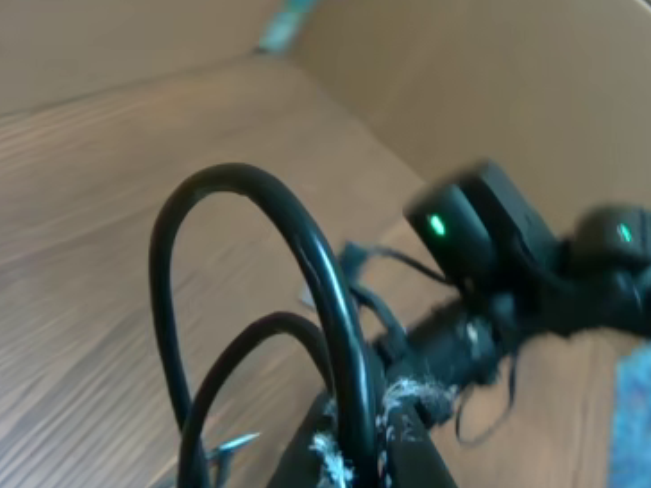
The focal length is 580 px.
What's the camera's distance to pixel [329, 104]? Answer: 101.8 centimeters
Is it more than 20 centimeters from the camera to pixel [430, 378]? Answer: yep
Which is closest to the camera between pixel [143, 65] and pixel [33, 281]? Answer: pixel [33, 281]
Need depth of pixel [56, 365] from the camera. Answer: 48.9 centimeters
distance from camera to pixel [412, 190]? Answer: 96.7 centimeters
